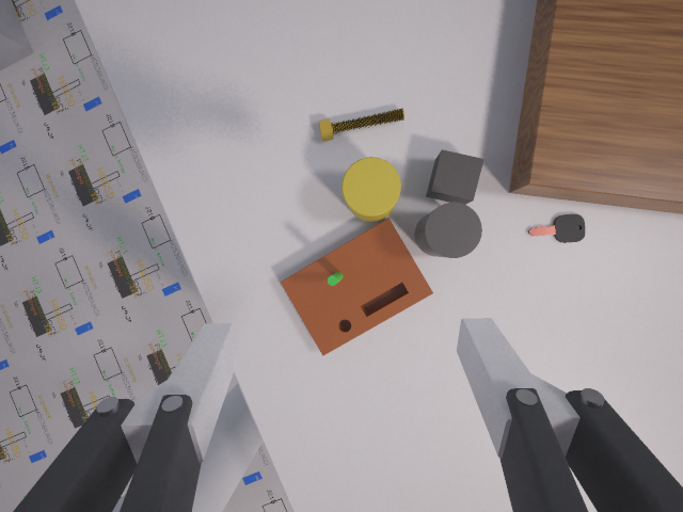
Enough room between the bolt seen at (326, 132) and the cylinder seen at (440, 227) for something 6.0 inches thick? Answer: No.
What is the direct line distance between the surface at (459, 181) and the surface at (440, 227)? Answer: Roughly 2.0 inches.
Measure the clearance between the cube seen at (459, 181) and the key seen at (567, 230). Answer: Roughly 2.1 inches.
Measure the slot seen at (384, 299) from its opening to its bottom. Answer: Roughly 0.7 inches.
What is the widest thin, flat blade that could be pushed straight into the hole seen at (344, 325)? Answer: Roughly 0.4 inches.
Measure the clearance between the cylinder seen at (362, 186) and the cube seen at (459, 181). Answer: Roughly 0.9 inches.
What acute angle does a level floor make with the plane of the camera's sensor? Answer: Roughly 5 degrees.
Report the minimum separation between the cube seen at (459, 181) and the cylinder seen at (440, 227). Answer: Roughly 0.4 inches.
